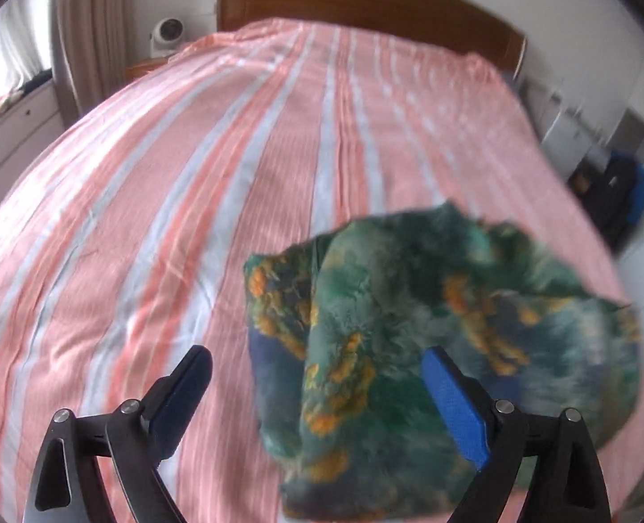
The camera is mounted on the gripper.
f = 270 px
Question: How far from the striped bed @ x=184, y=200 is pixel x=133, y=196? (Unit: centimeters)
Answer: 7.8 cm

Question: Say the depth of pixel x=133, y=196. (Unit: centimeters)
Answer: 29.3 cm

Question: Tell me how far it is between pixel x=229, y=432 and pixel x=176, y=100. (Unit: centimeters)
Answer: 61.2 cm

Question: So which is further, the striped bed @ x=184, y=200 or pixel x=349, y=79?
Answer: pixel x=349, y=79

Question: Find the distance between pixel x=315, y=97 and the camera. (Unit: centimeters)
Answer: 58.8 cm

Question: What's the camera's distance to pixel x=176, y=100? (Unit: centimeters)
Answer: 46.0 cm

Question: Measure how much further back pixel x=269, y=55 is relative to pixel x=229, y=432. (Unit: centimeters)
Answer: 64.1 cm

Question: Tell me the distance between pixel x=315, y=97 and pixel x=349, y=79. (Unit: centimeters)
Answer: 26.3 cm

